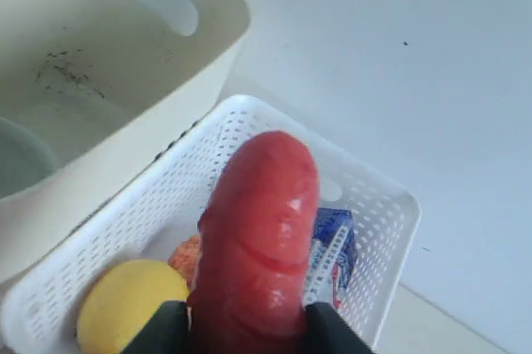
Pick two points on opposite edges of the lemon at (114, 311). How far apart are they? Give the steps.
Actual size ≈ 6.1 cm
Endpoints: (77, 343), (169, 266)
Size in pixels = √((169 - 77)² + (343 - 266)²) = 120 px
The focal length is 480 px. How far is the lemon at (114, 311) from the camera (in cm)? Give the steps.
Distance from the camera = focal length · actual size / size in pixels = 480 · 6.1 / 120 = 24.4 cm
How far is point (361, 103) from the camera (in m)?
0.309
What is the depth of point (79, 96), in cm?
40.0
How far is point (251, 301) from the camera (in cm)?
10.0
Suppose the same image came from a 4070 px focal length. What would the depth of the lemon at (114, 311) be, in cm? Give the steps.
Distance from the camera = focal length · actual size / size in pixels = 4070 · 6.1 / 120 = 206.9 cm
